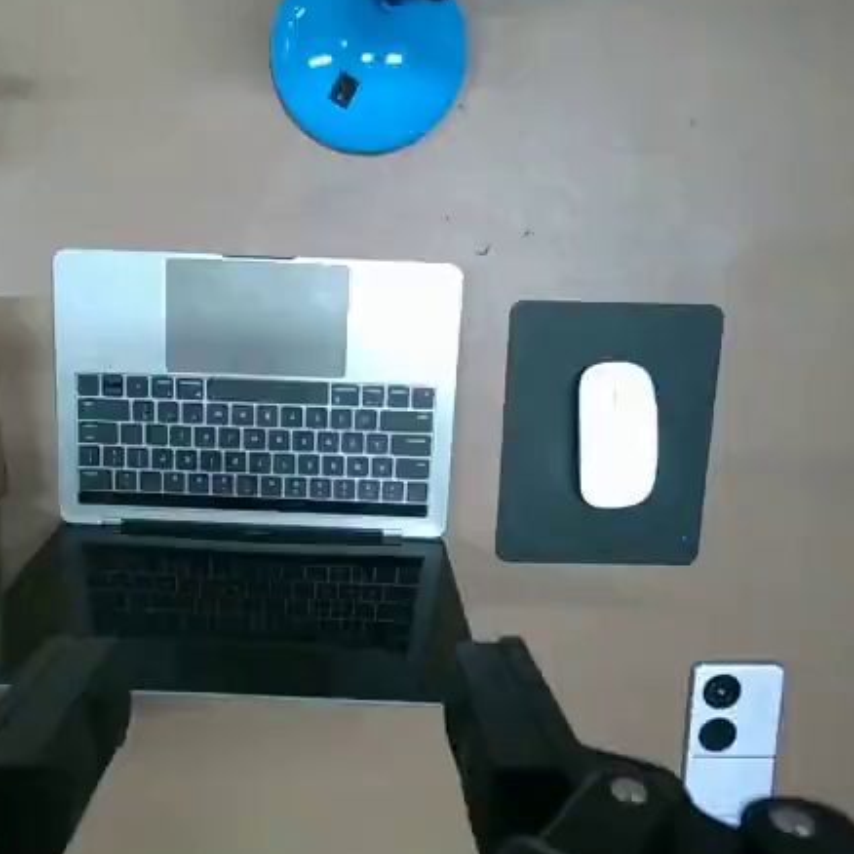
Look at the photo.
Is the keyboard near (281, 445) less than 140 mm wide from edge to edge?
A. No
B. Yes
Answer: B.
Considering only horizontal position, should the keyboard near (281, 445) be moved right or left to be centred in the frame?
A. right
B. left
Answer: A.
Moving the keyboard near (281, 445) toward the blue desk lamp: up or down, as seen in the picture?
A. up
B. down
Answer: A.
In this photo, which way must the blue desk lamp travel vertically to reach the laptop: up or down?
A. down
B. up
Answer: A.
